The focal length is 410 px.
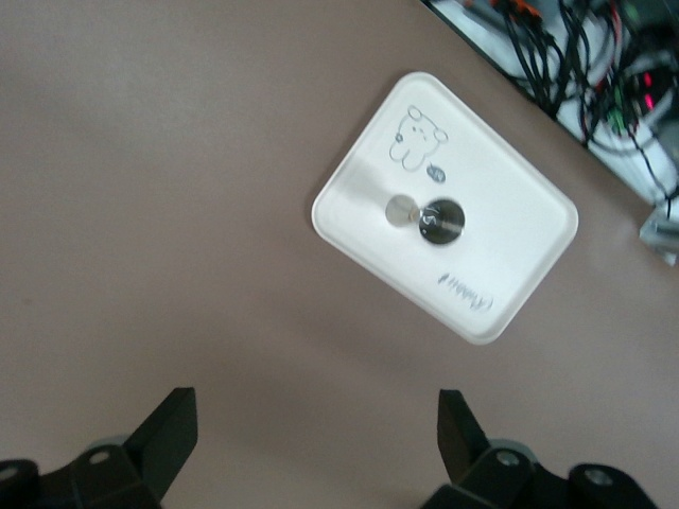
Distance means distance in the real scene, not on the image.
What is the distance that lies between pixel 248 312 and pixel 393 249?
0.625 ft

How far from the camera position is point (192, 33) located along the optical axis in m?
0.42

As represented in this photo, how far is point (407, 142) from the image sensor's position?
18.98 inches

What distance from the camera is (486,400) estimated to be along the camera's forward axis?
1.925 ft

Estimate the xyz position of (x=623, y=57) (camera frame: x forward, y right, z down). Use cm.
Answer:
(49.7, 34.2, -24.6)

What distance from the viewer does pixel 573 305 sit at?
0.58m

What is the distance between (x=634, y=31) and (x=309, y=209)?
0.45 m

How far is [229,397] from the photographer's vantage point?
0.51m

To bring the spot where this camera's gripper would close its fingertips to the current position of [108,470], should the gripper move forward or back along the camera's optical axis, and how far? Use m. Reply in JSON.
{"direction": "back", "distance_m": 0.065}

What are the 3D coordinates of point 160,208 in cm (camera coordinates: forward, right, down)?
(44.8, -19.9, -5.6)

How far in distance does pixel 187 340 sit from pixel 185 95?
0.28 m

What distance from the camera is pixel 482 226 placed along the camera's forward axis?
524 mm

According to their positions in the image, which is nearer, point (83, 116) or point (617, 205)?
point (83, 116)

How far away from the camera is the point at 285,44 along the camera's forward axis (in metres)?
0.44

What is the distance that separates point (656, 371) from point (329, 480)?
529 mm

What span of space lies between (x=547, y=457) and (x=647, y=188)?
1.393 feet

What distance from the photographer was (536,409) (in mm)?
608

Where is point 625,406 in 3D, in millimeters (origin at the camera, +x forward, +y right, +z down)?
(641, 444, 232)

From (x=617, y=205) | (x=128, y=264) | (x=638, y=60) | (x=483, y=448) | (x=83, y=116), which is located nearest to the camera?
(x=483, y=448)

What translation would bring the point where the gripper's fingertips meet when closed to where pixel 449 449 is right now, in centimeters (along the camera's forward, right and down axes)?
(-2.9, 4.6, 0.1)

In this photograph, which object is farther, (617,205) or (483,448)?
(617,205)

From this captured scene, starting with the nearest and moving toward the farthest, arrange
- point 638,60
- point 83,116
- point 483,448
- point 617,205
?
1. point 483,448
2. point 83,116
3. point 638,60
4. point 617,205

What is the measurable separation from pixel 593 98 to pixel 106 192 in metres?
0.58

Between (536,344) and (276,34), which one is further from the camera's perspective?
(536,344)

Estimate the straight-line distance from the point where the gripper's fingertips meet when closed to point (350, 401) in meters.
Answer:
0.40

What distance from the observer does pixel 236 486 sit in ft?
1.77

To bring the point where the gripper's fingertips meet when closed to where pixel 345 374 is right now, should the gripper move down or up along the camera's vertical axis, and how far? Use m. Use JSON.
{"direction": "down", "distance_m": 0.088}
